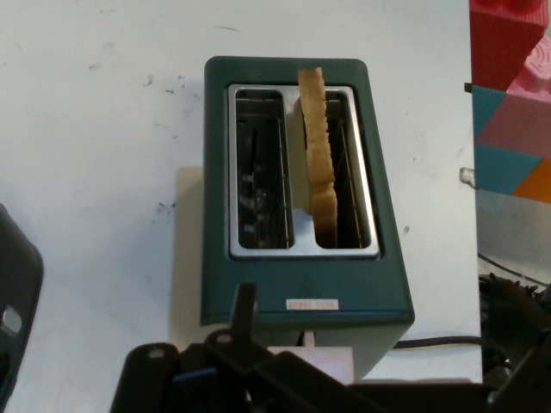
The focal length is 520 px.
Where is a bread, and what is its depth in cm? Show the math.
Position in the image: (311, 79)
Opposite edges: (306, 159), (329, 157)
Apparent span = √((329 − 306)² + (159 − 157)²) = 23 px
Physical span ≈ 1.3 cm
Depth = focal length × physical span / apparent span = 520 × 1.3 / 23 = 29.4 cm
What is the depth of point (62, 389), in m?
0.408
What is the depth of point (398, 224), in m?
0.512
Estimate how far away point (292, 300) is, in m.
0.296
